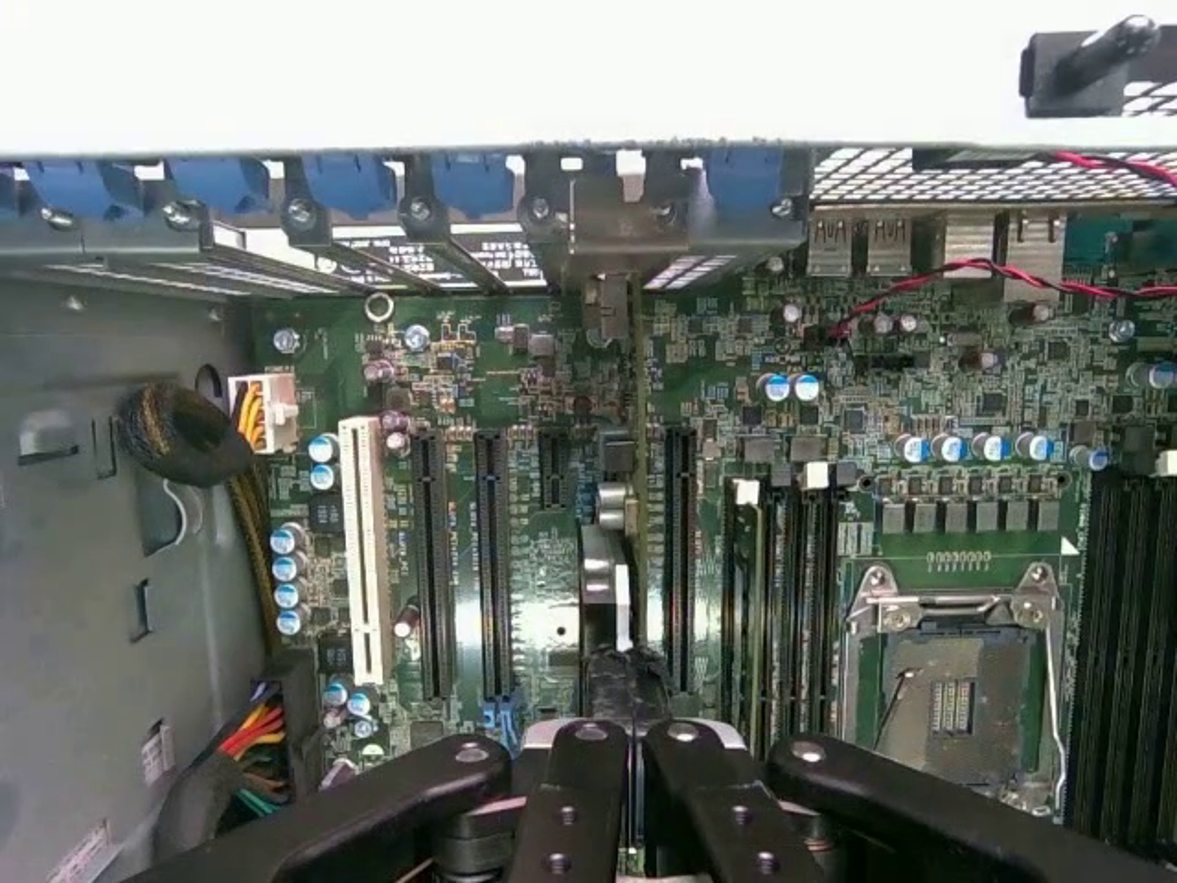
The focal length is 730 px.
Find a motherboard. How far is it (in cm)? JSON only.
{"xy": [848, 514], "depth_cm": 24.0}
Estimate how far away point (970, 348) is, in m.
0.233
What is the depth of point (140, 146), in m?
0.080
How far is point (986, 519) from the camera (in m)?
0.235
